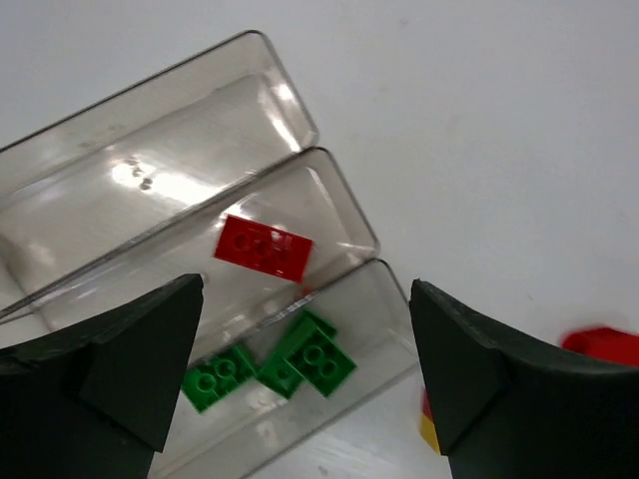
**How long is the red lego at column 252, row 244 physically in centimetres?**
Approx. 6 cm.

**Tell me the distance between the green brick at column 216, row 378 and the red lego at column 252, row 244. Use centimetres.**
Approx. 10 cm.

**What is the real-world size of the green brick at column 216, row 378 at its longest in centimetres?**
Approx. 5 cm.

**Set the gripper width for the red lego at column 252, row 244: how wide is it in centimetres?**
Approx. 3 cm.

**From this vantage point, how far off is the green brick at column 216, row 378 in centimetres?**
Approx. 27 cm.

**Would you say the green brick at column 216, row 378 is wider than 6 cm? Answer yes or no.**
No.

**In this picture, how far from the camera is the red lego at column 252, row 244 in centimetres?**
Approx. 27 cm.

